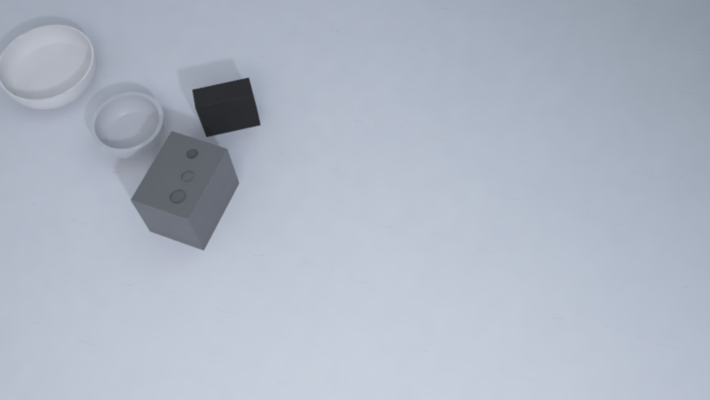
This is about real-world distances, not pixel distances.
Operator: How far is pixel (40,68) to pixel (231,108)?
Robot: Around 29.0 cm
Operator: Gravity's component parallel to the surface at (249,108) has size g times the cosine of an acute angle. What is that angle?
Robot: Around 0°
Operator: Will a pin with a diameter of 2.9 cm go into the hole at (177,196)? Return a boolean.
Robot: False
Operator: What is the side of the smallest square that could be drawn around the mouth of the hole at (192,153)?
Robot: Around 1.3 cm
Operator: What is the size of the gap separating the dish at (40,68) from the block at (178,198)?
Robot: Around 17.4 cm
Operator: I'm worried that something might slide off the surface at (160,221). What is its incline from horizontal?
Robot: Around 90°
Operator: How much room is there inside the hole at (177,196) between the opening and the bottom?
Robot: Around 0.5 cm
